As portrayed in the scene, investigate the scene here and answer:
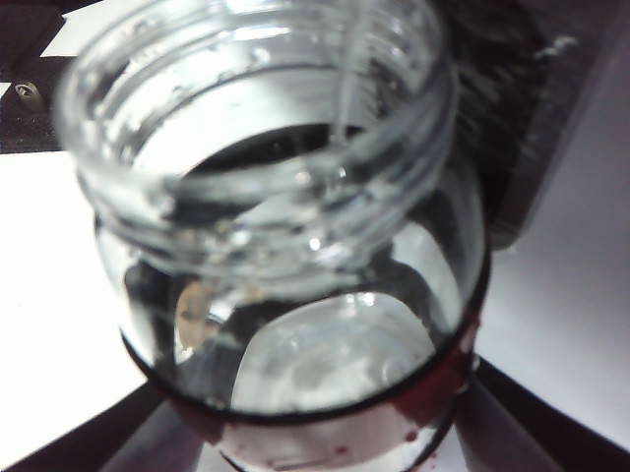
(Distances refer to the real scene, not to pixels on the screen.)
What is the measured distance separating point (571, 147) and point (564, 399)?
0.613 feet

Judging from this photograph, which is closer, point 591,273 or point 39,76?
point 591,273

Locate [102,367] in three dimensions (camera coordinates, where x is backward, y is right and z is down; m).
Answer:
(-0.242, -0.117, 0.071)

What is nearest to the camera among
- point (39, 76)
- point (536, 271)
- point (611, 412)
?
point (611, 412)

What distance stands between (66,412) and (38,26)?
0.41 meters

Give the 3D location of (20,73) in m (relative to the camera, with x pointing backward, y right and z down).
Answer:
(-0.393, -0.264, -0.142)

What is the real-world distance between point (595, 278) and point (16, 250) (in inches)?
14.06

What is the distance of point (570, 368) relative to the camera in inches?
9.33

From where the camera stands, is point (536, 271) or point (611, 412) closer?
point (611, 412)

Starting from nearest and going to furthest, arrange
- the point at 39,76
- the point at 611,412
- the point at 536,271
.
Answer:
the point at 611,412
the point at 536,271
the point at 39,76

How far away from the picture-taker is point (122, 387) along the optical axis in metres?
0.23

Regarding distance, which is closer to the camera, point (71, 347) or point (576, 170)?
point (71, 347)

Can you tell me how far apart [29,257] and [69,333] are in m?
0.07

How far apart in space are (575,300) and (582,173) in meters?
0.10

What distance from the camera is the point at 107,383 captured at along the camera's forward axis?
0.776ft

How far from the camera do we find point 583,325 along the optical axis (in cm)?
25.0

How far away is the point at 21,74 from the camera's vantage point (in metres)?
0.39

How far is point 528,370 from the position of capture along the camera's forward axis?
23.7cm

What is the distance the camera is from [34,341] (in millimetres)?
251

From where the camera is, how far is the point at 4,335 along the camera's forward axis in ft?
0.83

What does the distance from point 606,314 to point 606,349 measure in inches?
0.86

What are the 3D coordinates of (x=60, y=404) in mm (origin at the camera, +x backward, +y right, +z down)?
(-231, -134, 87)

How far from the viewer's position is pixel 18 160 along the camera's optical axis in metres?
0.33
